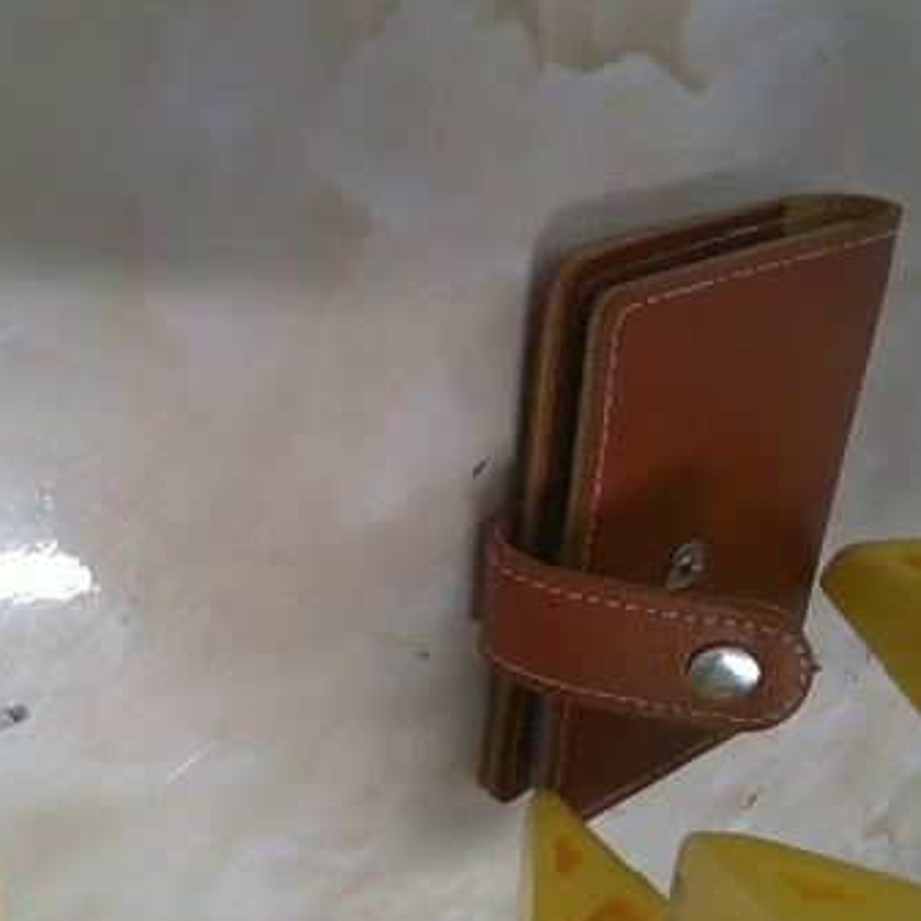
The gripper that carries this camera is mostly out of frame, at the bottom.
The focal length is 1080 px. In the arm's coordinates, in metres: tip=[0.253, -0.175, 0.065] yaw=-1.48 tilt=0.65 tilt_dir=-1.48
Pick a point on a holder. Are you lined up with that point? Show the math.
Holder: at (711, 479)
Spot straight below the gripper: (70, 614)
Gap right in the image ~ 0.103 m
Gap up in the image ~ -0.003 m
Image right, in the arm's axes = (cos(yaw), sin(yaw)) = (cos(-1.48), sin(-1.48)) = (0.091, -0.996)
Image up, in the arm's axes = (-sin(yaw), cos(yaw)) = (0.996, 0.091)
Move = gap right * image right + gap up * image up = 0.103 * (0.091, -0.996) + (-0.003) * (0.996, 0.091) = (0.006, -0.103) m
Goal = tip + move = (0.253, -0.175) + (0.006, -0.103) = (0.259, -0.278) m
Length of the move = sqrt(0.006**2 + (-0.103)**2) = 0.103 m
Lined up (within 0.02 m)? 0.103 >= 0.02, so no
